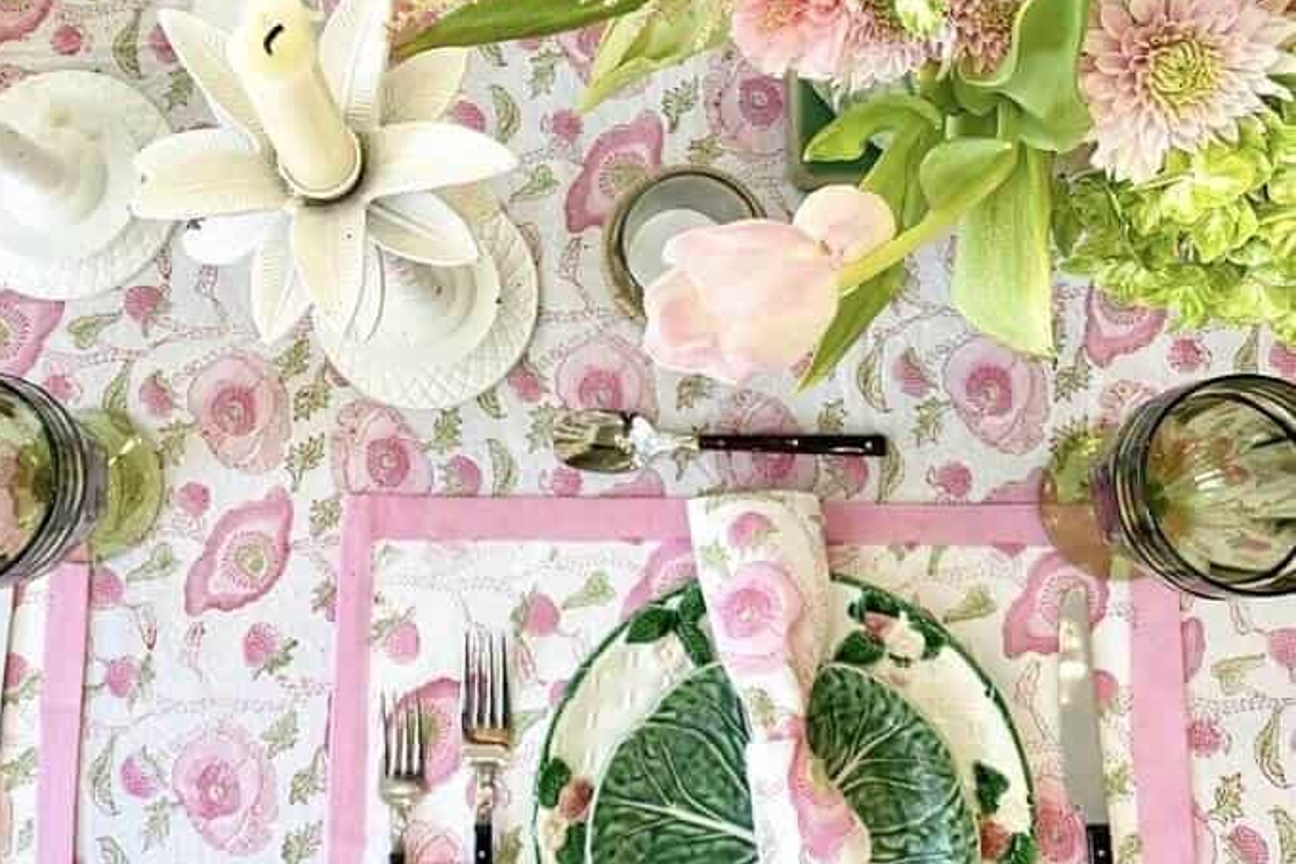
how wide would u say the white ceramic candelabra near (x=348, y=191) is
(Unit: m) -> 0.14 m
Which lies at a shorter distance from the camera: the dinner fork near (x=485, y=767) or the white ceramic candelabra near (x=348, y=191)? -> The white ceramic candelabra
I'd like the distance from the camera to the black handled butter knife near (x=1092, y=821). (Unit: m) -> 1.23 m
